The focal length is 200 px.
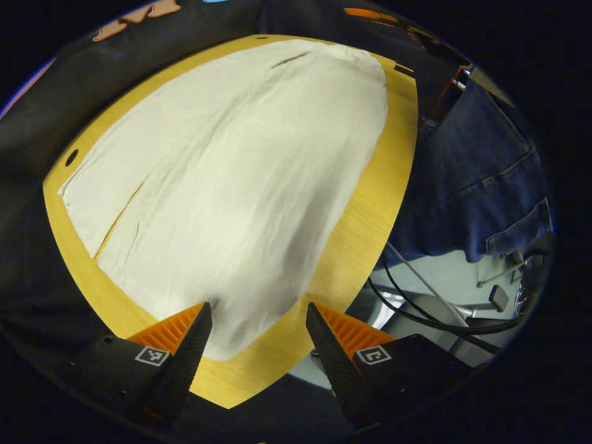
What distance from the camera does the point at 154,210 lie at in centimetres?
17.4

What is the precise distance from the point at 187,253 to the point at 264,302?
9.0 centimetres

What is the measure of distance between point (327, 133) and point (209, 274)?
0.718 ft

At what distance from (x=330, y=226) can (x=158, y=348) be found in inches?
6.85

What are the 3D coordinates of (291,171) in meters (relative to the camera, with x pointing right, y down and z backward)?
(-0.003, -0.058, -0.196)

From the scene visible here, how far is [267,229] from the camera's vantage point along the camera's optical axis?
17.6 cm

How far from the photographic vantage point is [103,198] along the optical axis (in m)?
0.17

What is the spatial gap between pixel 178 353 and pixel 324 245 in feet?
0.49

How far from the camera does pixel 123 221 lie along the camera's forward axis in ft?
0.55

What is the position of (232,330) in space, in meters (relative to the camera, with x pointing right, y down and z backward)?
(-0.054, 0.114, -0.148)

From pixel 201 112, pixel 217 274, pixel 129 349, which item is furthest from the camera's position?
pixel 201 112

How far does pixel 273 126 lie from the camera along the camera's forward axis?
0.21 meters

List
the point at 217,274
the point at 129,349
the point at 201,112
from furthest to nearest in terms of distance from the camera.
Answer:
the point at 201,112, the point at 217,274, the point at 129,349

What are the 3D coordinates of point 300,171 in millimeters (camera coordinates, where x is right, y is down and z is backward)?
(5, -59, -197)

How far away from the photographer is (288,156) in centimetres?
20.1

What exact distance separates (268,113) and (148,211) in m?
0.20

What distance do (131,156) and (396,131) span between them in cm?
38.0

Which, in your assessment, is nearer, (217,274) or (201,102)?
(217,274)

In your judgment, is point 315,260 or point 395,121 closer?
point 315,260

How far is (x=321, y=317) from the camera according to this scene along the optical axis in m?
0.12

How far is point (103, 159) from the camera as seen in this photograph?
182 mm

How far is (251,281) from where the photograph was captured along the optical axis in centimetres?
16.2
